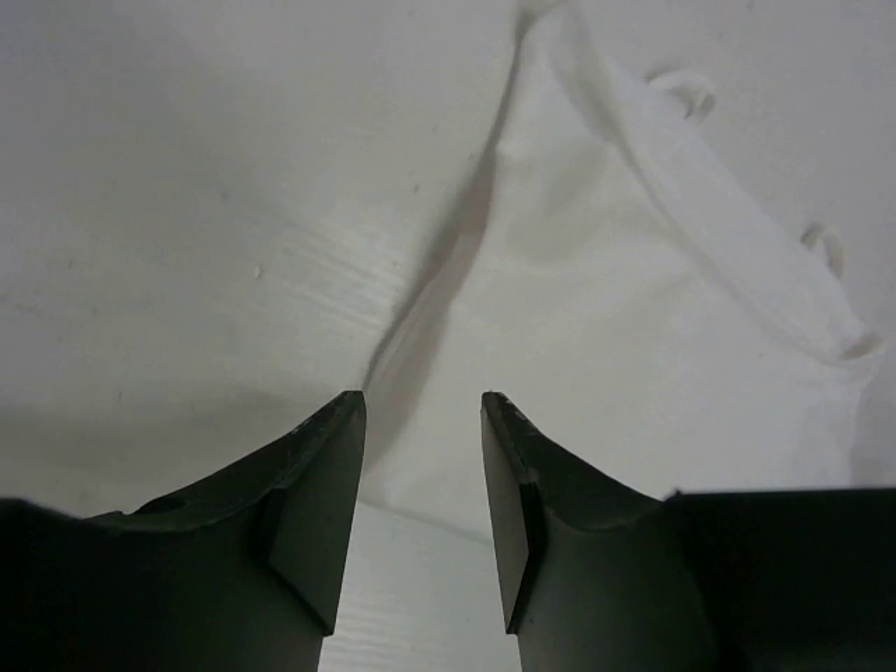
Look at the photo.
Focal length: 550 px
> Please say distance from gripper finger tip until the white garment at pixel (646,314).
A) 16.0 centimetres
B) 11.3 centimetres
A) 16.0 centimetres
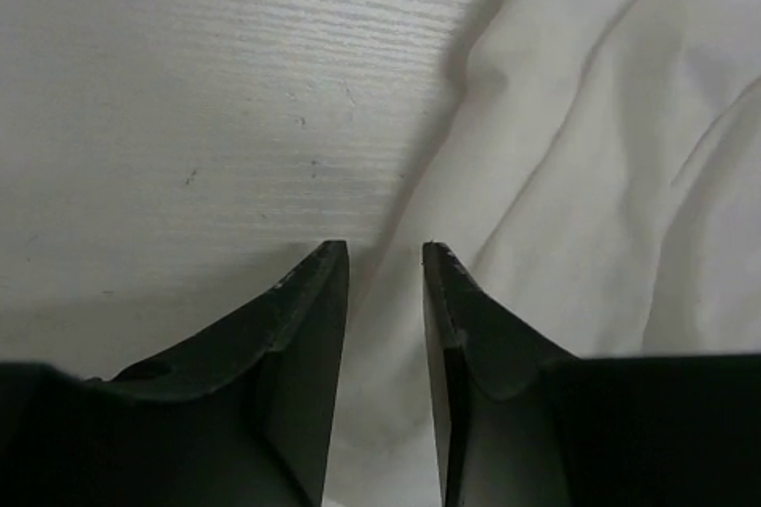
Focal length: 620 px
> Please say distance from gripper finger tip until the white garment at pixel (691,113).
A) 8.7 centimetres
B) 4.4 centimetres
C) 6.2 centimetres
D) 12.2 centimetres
D) 12.2 centimetres
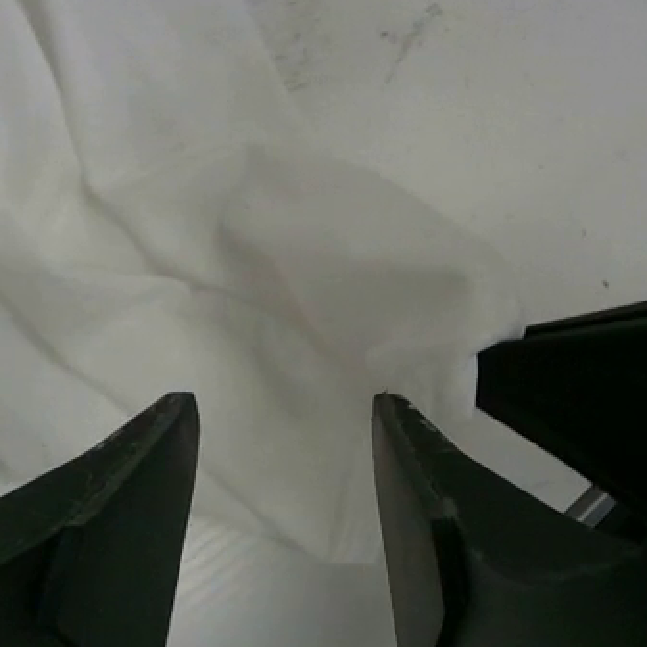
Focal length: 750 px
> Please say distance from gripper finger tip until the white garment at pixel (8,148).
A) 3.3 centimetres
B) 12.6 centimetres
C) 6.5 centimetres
B) 12.6 centimetres
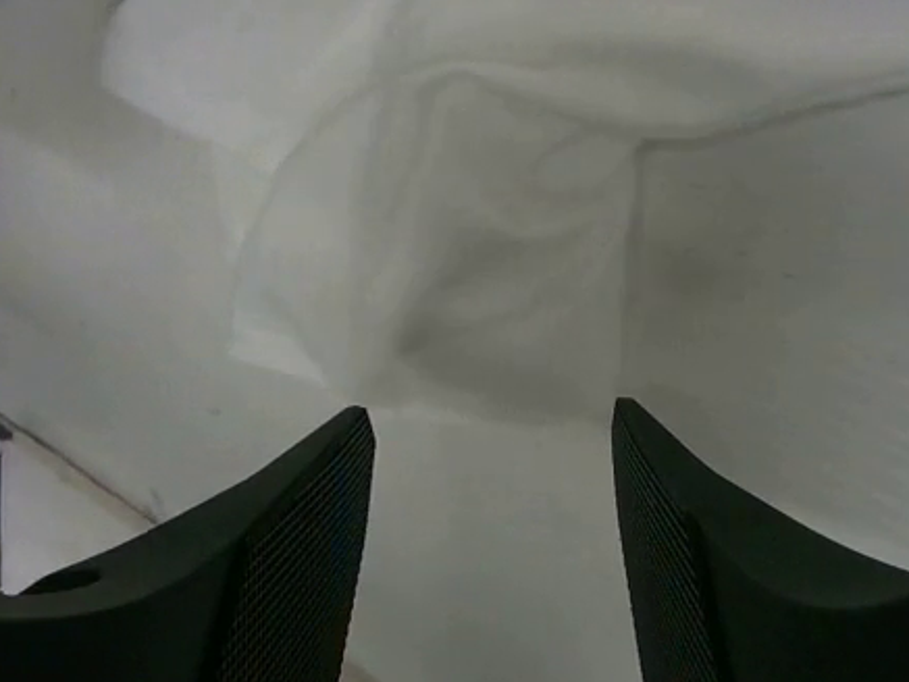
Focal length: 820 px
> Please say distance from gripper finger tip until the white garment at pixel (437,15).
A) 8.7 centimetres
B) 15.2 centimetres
A) 8.7 centimetres
